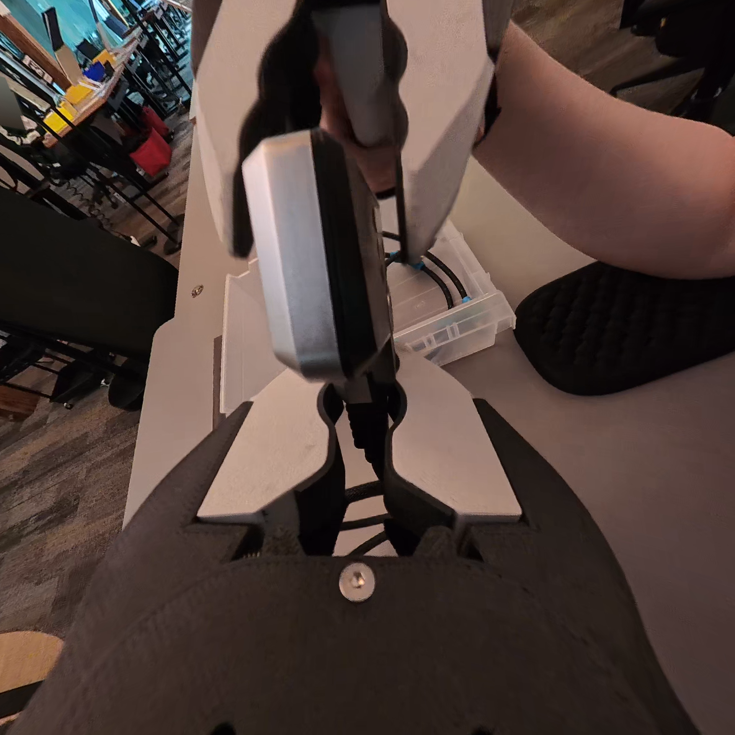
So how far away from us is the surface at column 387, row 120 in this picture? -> About 14.3 cm.
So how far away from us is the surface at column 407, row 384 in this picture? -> About 10.1 cm.
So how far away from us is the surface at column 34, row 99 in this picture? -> About 174.2 cm.
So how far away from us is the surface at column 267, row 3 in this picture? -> About 9.3 cm.
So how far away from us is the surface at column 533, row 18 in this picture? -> About 192.1 cm.
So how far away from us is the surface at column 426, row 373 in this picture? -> About 10.6 cm.
